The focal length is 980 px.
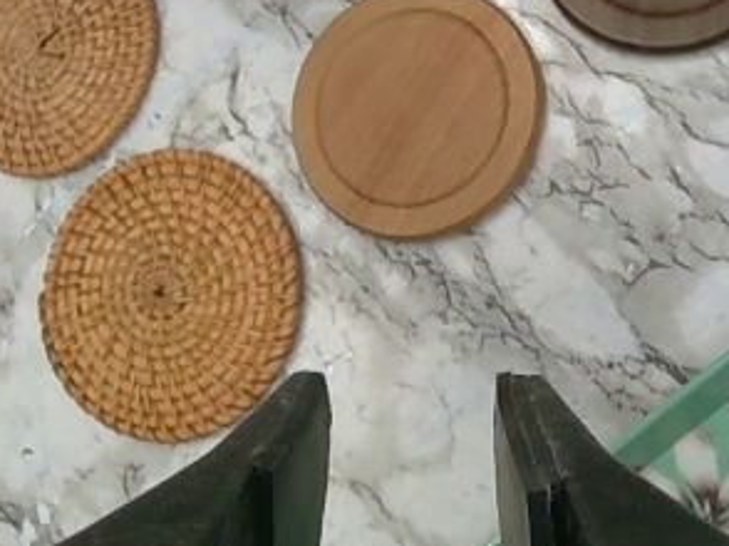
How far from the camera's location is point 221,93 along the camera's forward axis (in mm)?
371

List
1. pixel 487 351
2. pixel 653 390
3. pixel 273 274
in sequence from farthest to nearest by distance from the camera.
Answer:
pixel 273 274
pixel 487 351
pixel 653 390

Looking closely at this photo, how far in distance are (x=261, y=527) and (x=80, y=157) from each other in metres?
0.314

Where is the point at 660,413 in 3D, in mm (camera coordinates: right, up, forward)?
(90, -43, 290)

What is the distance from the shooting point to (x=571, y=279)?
317 mm

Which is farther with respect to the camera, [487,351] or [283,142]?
[283,142]

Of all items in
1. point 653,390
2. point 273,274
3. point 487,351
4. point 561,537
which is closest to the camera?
point 561,537

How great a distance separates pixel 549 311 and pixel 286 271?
0.094m

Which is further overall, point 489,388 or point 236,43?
point 236,43

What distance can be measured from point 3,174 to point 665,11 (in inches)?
10.34

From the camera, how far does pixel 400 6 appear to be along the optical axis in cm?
34.0

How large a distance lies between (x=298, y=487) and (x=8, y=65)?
0.331 metres

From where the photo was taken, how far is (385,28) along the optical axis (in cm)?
34.2

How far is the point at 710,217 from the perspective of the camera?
302 mm

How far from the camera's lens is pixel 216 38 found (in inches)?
14.74

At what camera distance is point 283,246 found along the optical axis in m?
0.349

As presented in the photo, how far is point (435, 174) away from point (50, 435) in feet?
0.590

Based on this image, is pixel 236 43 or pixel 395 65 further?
pixel 236 43

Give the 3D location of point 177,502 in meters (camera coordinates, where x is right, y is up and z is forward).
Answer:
(-0.018, -0.022, 0.096)

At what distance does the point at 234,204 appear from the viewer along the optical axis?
1.175 feet

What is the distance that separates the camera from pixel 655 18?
1.012 ft

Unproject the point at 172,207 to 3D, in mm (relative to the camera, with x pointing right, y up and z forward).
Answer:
(-70, 24, 367)

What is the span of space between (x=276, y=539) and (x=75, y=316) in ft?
0.964
